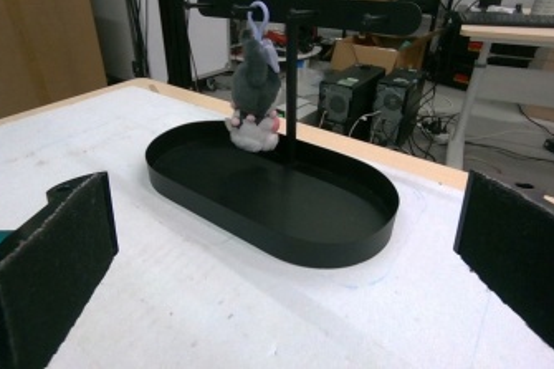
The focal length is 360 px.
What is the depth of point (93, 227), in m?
0.08
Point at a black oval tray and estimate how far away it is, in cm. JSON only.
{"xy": [308, 206], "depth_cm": 37.6}
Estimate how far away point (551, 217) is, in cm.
6.7
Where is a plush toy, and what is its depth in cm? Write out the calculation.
Pixel: (252, 124)
Opposite edges: (234, 76), (278, 77)
Size in pixels = sqrt((278 - 234)^2 + (77 - 76)^2) = 44 px
True size: about 4.8 cm
Distance from the camera = focal length * true size / size in pixels = 360 * 4.8 / 44 = 39.3 cm
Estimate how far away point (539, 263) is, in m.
0.07
